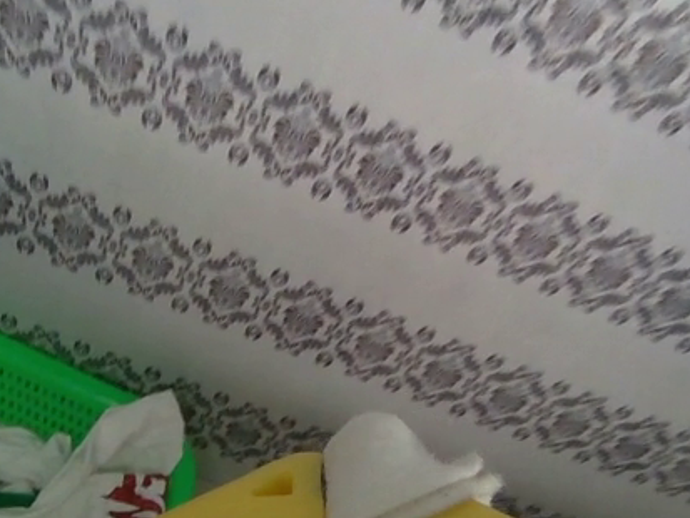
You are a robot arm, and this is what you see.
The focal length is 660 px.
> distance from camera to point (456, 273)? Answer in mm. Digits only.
472
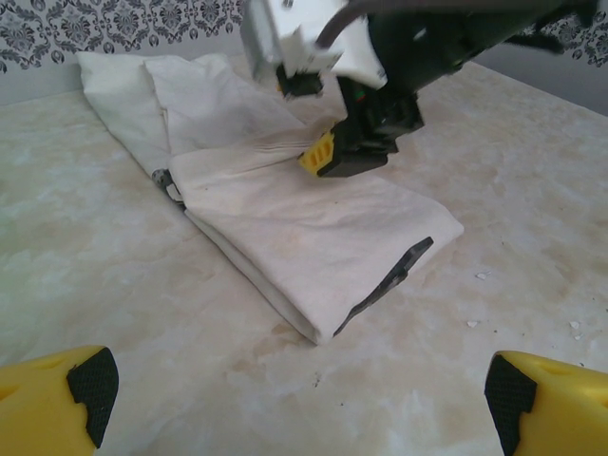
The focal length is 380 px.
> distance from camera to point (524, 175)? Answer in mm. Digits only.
420
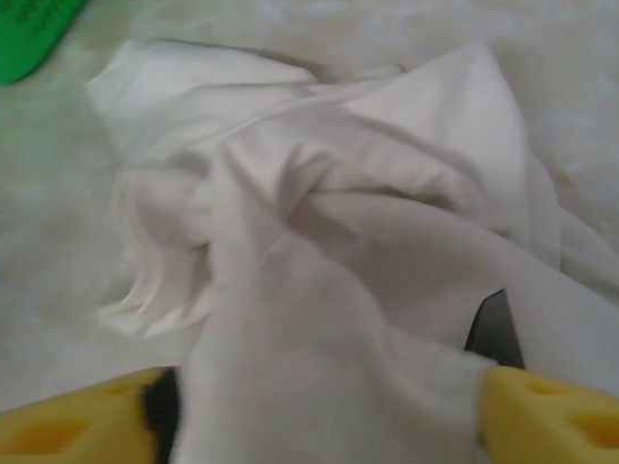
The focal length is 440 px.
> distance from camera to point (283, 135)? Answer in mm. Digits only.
145
